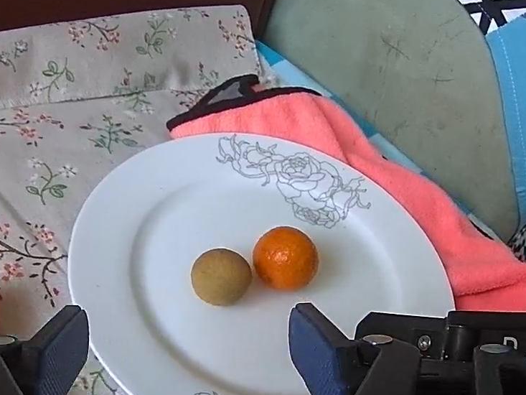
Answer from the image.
Would you say the round brown fruit at (219, 275) is wider than 2.1 inches?
=> No.
